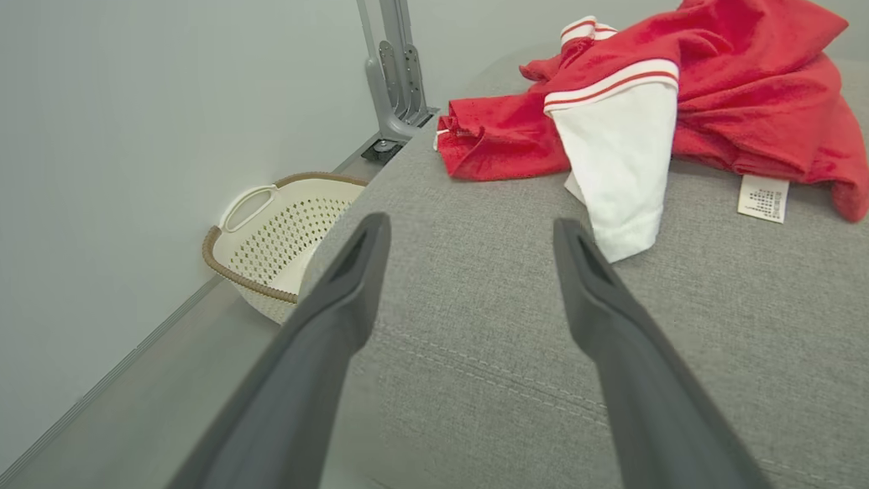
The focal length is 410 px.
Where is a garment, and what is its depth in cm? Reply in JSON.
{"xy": [766, 123], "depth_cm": 23.7}
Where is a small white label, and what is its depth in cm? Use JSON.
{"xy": [763, 192], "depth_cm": 24.8}
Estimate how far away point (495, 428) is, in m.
0.21
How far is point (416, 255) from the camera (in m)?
0.26
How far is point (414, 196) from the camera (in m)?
0.30
